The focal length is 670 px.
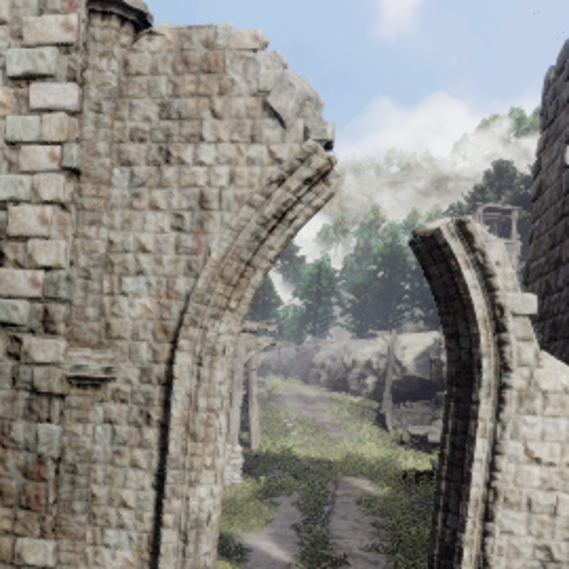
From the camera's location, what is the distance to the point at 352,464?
23606 mm

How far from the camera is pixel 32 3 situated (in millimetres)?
9737

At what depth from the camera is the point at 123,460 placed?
9055mm

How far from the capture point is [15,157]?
9.44m

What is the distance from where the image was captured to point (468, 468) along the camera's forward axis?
8611 millimetres

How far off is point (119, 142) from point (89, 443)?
4.22 m

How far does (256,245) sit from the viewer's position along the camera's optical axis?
30.6 feet

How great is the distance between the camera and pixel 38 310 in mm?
9068

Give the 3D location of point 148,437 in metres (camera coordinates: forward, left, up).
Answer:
(9.08, 1.91, -2.14)

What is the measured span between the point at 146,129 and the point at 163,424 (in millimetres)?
4063

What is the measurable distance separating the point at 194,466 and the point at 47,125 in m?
5.03

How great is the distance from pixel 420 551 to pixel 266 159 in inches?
430

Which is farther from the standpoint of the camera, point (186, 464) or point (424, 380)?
point (424, 380)

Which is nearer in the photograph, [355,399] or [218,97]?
[218,97]

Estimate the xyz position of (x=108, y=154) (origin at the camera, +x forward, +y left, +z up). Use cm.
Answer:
(963, 248, 172)

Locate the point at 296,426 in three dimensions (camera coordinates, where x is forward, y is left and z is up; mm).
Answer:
(30619, -474, -6574)

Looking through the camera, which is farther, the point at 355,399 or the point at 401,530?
the point at 355,399

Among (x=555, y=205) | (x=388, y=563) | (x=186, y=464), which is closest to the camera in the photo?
(x=186, y=464)

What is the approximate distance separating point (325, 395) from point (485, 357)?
38.9 metres

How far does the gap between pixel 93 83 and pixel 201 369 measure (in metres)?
4.18

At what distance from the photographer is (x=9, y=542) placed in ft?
28.2

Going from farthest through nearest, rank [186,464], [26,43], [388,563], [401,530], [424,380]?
[424,380], [401,530], [388,563], [26,43], [186,464]

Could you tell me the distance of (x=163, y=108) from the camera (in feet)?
32.1
